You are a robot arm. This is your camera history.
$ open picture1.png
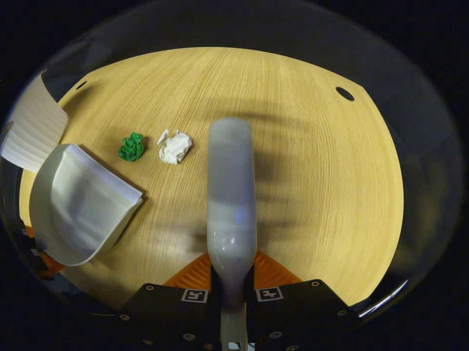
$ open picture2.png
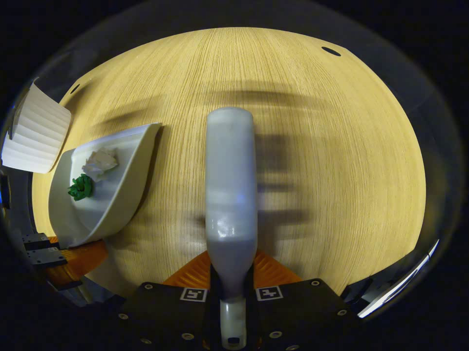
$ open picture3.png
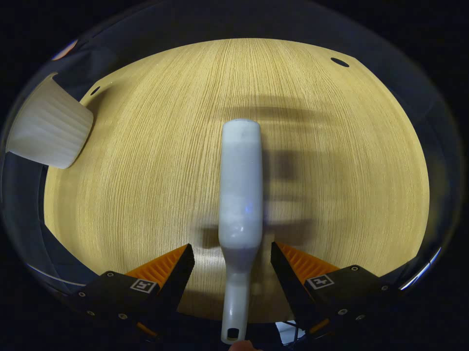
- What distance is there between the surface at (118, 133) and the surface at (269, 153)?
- About 24.5 centimetres, straight-line.
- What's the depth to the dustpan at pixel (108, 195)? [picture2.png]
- Approximately 15.1 centimetres.
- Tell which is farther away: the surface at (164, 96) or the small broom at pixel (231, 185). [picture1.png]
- The surface at (164, 96) is farther.
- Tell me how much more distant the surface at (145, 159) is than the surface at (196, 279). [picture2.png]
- About 6.0 centimetres further away.
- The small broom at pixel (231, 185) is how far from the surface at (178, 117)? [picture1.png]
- The distance is about 17.3 centimetres.
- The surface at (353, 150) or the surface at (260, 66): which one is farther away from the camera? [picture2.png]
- the surface at (260, 66)
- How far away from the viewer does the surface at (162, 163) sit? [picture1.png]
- Around 18.7 centimetres.
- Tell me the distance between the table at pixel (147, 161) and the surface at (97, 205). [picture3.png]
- 12.8 centimetres or so.
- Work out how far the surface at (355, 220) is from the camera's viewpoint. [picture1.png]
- 17.6 centimetres or so.
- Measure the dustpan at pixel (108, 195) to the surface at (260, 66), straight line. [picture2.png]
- Just about 29.3 centimetres.
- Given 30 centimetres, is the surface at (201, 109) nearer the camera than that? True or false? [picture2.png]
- true
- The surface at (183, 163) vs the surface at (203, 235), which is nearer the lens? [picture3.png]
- Pretty sure it's the surface at (203, 235).
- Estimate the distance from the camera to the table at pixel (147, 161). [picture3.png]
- Looks like 18.1 centimetres.
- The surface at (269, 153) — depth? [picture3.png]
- Close to 16.7 centimetres.
